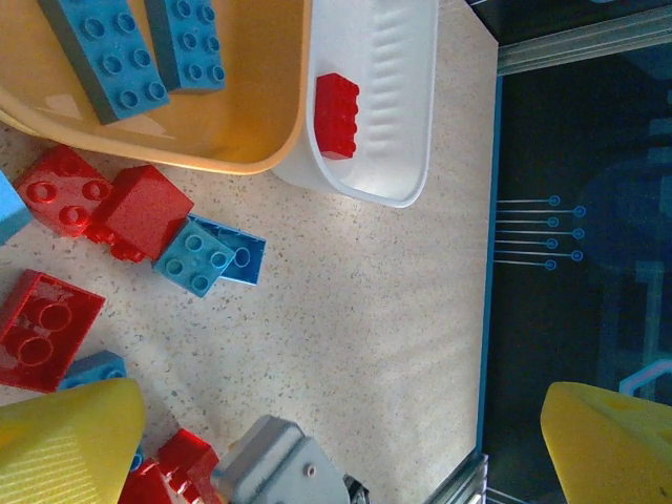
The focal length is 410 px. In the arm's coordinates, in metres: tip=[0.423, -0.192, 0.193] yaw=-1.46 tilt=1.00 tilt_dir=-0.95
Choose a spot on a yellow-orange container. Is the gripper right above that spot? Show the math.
Yellow-orange container: pixel (253, 117)
Spot straight below the gripper: (70, 316)
Gap right in the picture ≈ 0.100 m
Gap up in the picture ≈ 0.112 m
Picture right, in the arm's axes = (cos(yaw), sin(yaw)) = (cos(-1.46), sin(-1.46)) = (0.111, -0.994)
Picture up, in the arm's axes = (-sin(yaw), cos(yaw)) = (0.994, 0.111)
Move = gap right × picture right + gap up × picture up = 0.100 × (0.111, -0.994) + 0.112 × (0.994, 0.111) = (0.122, -0.087) m
Goal = tip + move = (0.423, -0.192) + (0.122, -0.087) = (0.545, -0.279) m
Length of the move = √(0.122² + (-0.087)²) = 0.150 m
Lined up (within 0.02 m)? 0.150 ≥ 0.02, so no
